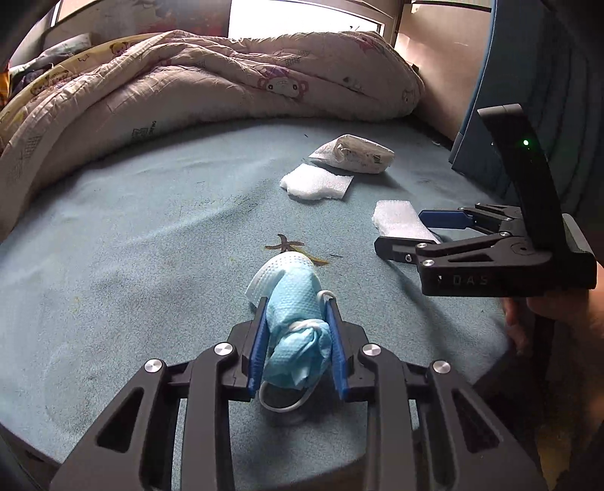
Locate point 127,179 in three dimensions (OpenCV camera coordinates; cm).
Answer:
(-21.9, -9.2, 22.6)

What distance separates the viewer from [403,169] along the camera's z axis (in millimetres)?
328

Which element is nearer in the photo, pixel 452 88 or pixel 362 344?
pixel 362 344

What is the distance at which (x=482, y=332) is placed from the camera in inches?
5.37

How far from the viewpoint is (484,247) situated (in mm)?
104

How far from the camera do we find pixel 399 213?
206 millimetres

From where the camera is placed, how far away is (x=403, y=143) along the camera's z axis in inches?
17.46

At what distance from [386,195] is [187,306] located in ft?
0.771

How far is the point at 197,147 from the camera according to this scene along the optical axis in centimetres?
29.8

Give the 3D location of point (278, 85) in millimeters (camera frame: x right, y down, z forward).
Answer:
(-44, -339, 386)

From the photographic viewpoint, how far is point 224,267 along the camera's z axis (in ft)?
0.510

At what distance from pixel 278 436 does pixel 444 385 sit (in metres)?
0.079

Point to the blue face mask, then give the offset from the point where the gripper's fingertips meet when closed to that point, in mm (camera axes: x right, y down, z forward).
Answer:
[296,324], offset (-1, -4, -35)

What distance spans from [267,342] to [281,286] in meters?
0.029

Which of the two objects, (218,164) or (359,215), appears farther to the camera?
(218,164)

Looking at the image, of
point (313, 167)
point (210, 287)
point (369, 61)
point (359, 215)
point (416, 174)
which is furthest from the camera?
point (369, 61)

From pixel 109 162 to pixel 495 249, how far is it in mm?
456

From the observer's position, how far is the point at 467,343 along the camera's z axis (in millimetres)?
129
